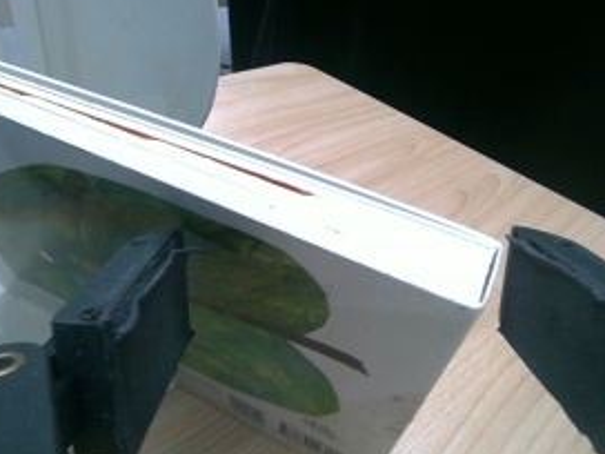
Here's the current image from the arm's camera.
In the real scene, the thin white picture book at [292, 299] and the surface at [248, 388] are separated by 2.4 inches, point to point.
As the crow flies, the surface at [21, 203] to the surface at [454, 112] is 43.7 inches.
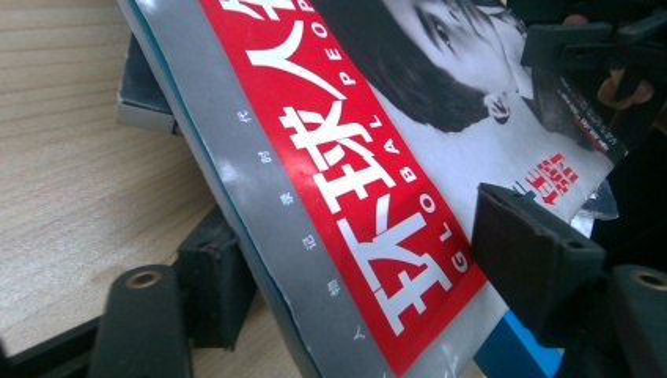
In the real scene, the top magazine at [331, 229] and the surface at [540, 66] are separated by 7.9 inches, point to point.
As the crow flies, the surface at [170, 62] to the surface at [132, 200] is 2.7 inches.
